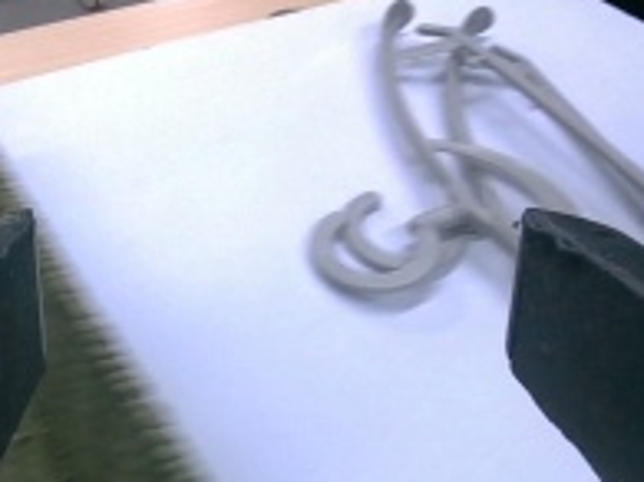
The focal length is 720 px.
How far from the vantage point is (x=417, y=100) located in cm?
50.1

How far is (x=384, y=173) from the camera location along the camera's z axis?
1.438 ft

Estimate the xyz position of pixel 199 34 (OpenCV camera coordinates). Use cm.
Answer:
(-9.1, -15.4, 52.0)

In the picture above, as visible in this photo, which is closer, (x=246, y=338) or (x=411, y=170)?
(x=246, y=338)

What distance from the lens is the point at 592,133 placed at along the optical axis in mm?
490

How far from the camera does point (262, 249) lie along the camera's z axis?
376 mm

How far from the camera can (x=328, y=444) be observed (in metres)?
0.303

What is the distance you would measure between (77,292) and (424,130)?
13.04 inches

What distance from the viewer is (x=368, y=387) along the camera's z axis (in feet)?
1.076

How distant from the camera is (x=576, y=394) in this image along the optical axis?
0.095 meters

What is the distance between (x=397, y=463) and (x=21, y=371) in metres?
0.237

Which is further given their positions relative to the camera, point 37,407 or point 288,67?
point 288,67

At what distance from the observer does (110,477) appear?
21.1cm

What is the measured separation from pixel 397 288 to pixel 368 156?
0.354 ft

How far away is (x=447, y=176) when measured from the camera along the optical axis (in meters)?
0.441

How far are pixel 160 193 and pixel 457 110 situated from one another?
21.1 centimetres

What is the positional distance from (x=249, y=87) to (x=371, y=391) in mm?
240

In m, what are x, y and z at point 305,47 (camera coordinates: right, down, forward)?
(-0.013, -0.143, 0.529)

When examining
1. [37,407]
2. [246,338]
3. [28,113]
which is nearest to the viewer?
[37,407]

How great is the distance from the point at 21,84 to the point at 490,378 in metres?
0.336

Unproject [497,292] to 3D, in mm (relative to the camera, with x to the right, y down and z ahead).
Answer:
(88, 26, 385)

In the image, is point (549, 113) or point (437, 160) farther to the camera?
point (549, 113)

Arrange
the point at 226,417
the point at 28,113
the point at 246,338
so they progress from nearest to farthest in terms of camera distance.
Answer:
1. the point at 226,417
2. the point at 246,338
3. the point at 28,113
